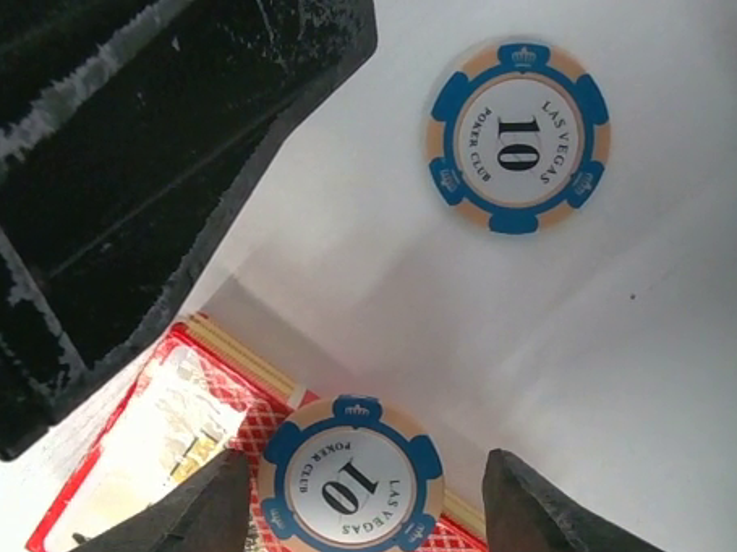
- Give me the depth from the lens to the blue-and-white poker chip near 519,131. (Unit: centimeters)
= 15.2
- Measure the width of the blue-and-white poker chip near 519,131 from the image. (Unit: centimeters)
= 4.0
